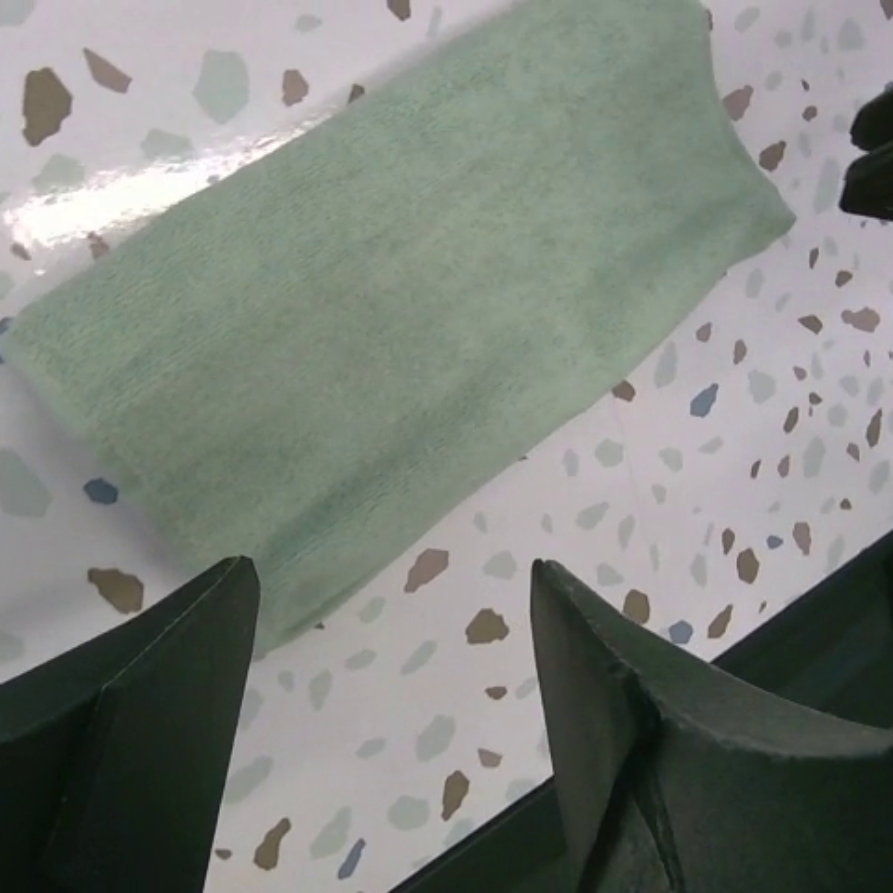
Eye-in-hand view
To grab the green towel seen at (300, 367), do I steer left or right?
Answer:
left
Along the direction of approach, how far does the green towel lie ahead of the tips (centimetres)?
Answer:
approximately 9.3 centimeters
